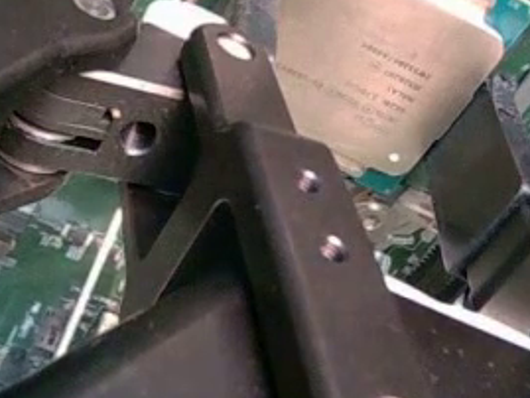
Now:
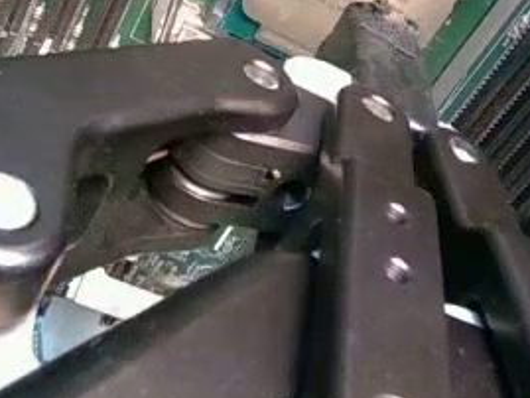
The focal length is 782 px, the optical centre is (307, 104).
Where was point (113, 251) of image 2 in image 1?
on the gripper
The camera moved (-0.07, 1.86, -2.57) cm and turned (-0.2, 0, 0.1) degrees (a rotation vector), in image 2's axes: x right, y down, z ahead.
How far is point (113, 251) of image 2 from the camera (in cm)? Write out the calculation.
In image 1: it moves with the camera, so can't triangulate
Depth ≈ 10.4 cm
